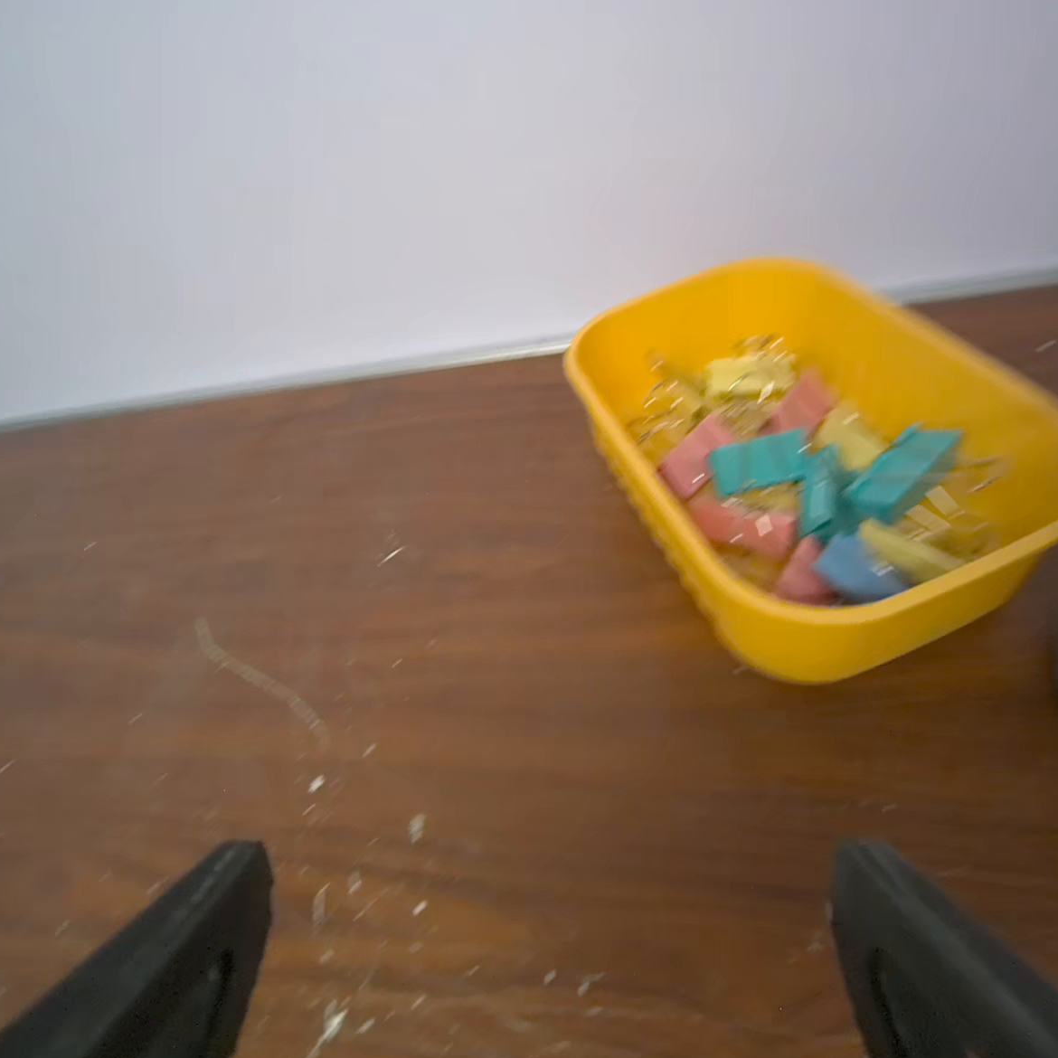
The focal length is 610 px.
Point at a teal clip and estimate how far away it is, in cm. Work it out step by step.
Pixel: (752, 465)
Opposite edges: (713, 474), (806, 453)
Size in pixels = sqrt((806 - 713)**2 + (474 - 453)**2) = 95 px
Actual size ~ 4.9 cm
Depth = focal length * actual size / size in pixels = 610 * 4.9 / 95 = 31.5 cm
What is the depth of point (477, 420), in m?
0.46
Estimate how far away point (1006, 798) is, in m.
0.22
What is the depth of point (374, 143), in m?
0.41
